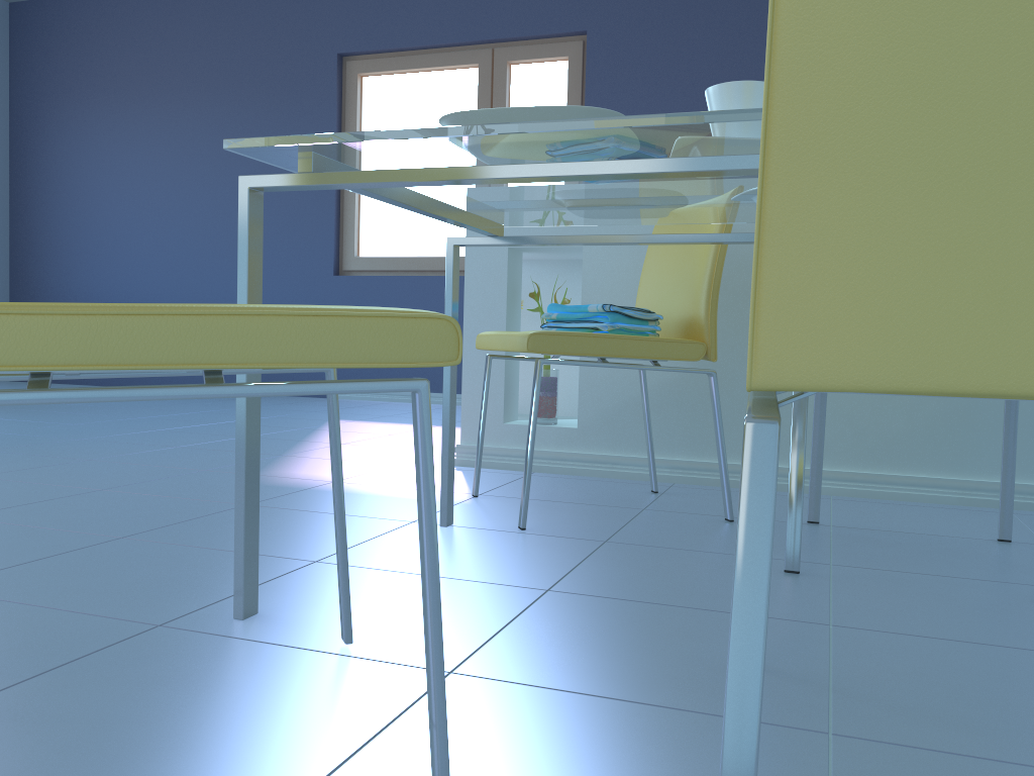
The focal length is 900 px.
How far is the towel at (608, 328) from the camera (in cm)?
192.3
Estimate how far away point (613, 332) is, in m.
1.917
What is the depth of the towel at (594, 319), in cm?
192.5
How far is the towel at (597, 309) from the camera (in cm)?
192.3
